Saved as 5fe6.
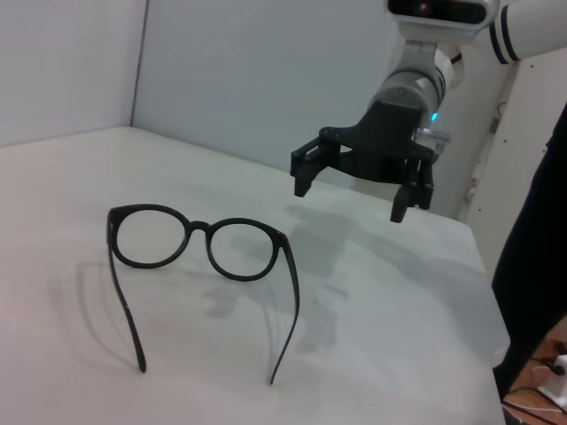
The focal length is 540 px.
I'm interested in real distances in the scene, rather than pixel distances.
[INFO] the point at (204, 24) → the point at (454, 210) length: 134.4cm
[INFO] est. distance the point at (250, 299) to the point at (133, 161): 37.6cm
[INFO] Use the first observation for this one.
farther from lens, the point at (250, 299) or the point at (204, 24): The point at (204, 24)
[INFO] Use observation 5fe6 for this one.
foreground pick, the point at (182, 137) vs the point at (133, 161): The point at (133, 161)
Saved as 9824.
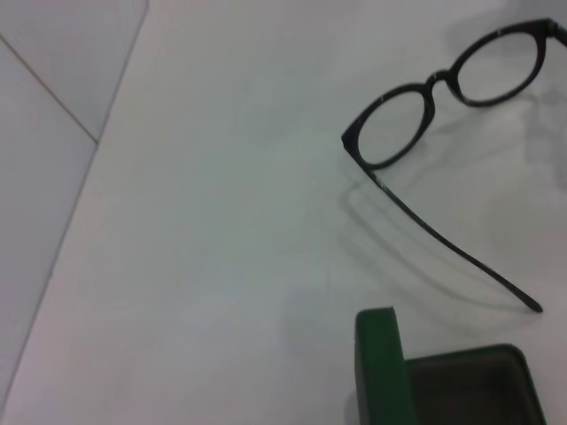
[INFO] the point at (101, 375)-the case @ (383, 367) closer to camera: The case @ (383, 367)
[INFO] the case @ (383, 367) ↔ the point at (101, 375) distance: 21.8cm
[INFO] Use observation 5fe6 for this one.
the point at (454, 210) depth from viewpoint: 194.0cm
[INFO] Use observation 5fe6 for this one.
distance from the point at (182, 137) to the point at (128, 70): 13.7cm
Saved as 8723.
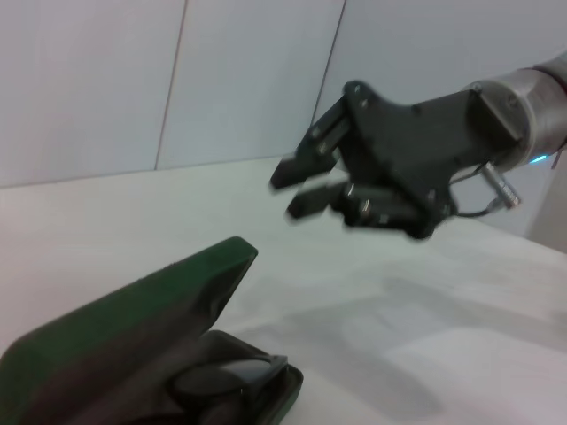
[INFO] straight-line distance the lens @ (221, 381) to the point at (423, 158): 16.2cm
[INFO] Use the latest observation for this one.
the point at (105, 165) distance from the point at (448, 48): 54.8cm
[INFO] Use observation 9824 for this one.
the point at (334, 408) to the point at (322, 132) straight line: 20.8cm
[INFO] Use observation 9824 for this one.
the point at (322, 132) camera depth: 41.2cm
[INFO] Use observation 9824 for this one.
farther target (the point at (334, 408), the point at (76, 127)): The point at (76, 127)
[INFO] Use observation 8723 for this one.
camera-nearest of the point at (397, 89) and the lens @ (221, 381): The lens @ (221, 381)
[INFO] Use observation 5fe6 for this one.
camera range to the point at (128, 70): 87.7cm
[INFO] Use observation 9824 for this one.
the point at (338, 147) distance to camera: 39.7cm
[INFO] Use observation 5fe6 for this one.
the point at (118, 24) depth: 81.0cm
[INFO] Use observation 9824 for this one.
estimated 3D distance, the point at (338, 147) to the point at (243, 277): 12.0cm
